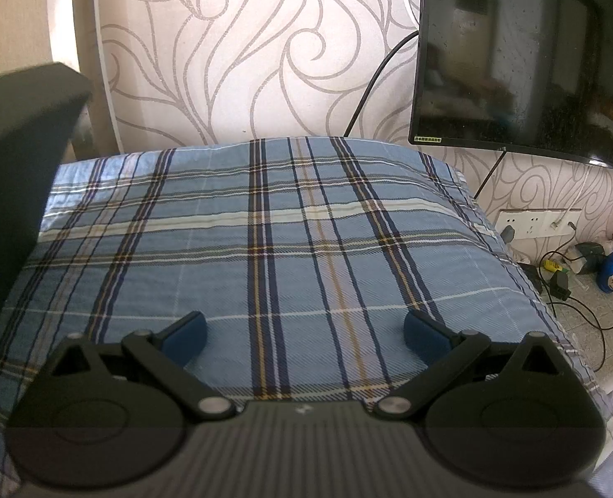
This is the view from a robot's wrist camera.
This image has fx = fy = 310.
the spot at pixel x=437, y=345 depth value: 10.4 cm
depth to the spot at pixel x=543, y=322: 15.5 cm
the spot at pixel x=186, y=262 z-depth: 19.2 cm
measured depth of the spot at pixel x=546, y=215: 59.1 cm
